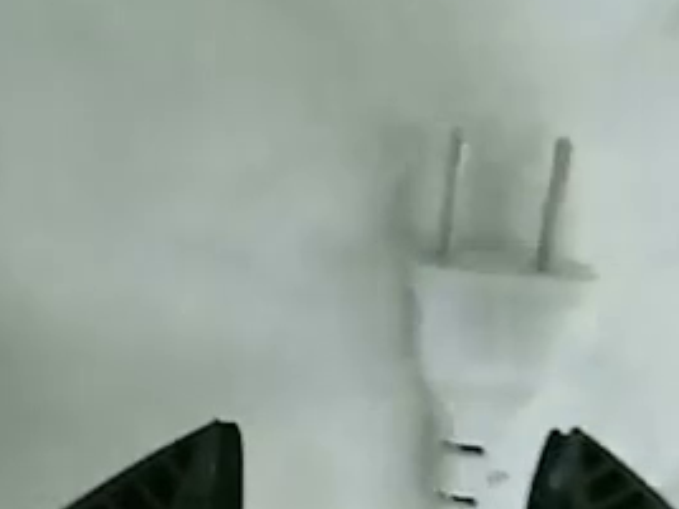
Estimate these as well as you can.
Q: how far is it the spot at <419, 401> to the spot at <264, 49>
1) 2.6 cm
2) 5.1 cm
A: 2)
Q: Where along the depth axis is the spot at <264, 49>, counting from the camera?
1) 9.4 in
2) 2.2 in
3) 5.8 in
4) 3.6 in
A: 3)
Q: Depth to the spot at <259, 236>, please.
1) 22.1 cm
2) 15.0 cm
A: 2)
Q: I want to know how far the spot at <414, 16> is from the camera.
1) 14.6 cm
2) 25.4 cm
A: 1)
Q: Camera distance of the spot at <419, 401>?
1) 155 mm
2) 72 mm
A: 1)
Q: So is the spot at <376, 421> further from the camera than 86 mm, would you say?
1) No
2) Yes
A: 2)
